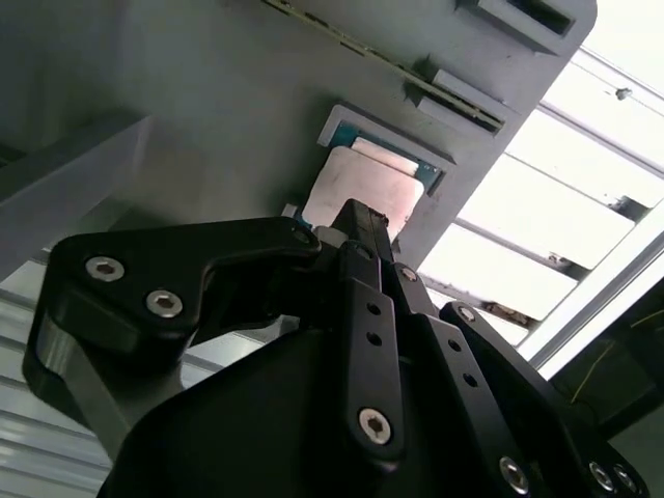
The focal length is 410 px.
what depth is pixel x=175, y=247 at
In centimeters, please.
I'd estimate 8.8 cm.

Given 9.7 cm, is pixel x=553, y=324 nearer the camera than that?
no

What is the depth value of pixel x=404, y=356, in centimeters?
Approximately 10.4 cm.

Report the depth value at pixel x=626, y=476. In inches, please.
Its depth is about 3.2 in.

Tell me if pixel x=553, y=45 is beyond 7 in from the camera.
no

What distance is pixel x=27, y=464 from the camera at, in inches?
13.0 in from the camera.

